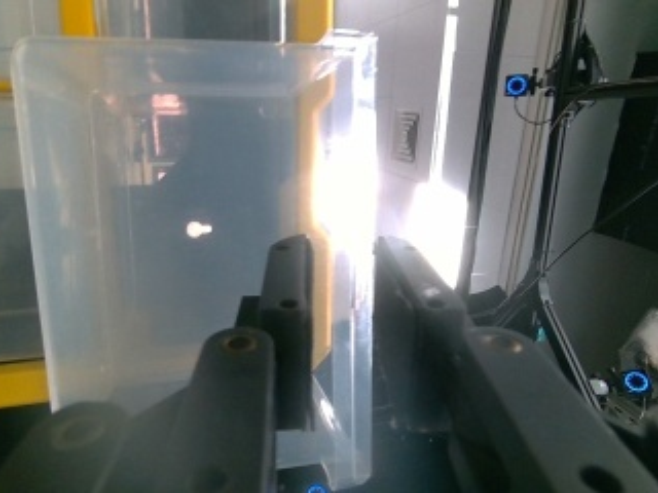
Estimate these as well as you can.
**Calculate the distance from the point at column 607, row 136 to the point at column 426, row 87. (Unit: m)**
0.89 metres

**depth from camera for the point at column 568, row 107
(Unit: m)**
1.31 metres

**How far does the point at column 531, row 173 lie from the point of view of this shot? (Unit: m)**
2.09 metres

**the depth at the point at column 484, row 294? (Unit: m)**
2.13 metres

**Which is closer: the point at column 486, row 214, the point at column 564, row 72?**
the point at column 564, row 72

**Can you tell how far the point at column 607, row 136 is from the camera? (Unit: m)**
2.17 metres

**What's the range from the camera to the point at column 426, row 87? (Unit: m)**
2.36 metres

